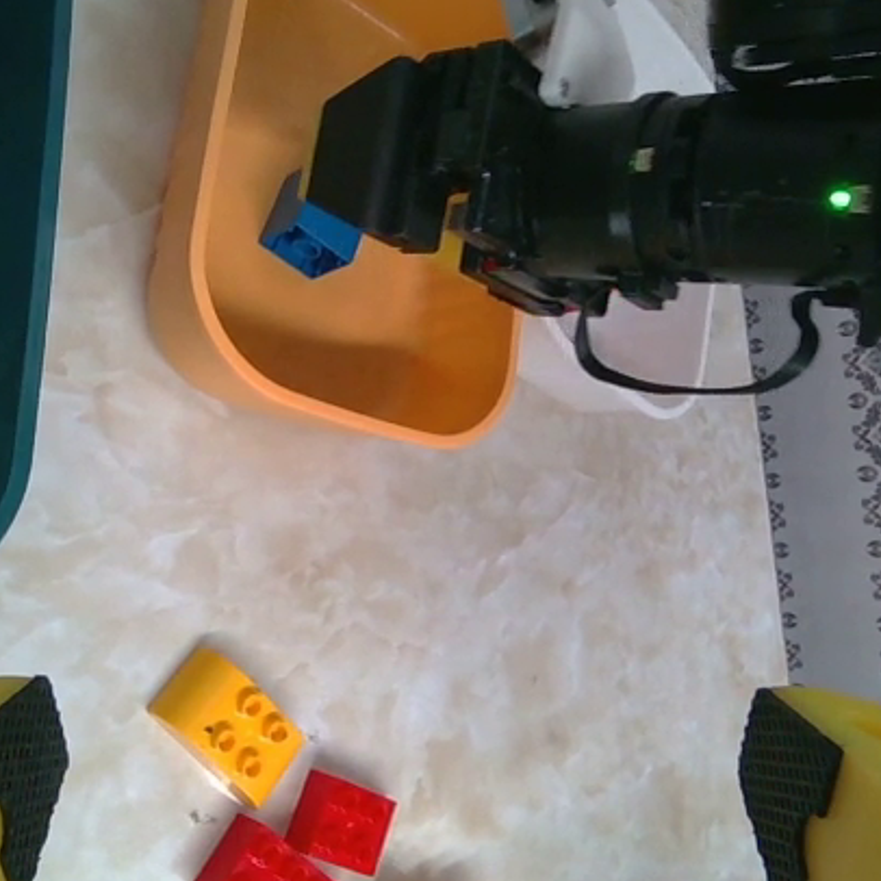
| longest extent of the yellow brick @ 215,708 | 5.8 cm |
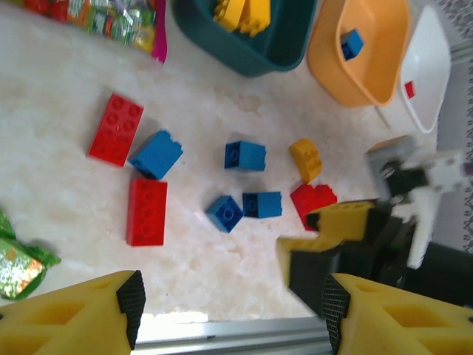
| longest extent of the blue square brick @ 245,155 | 4.8 cm |
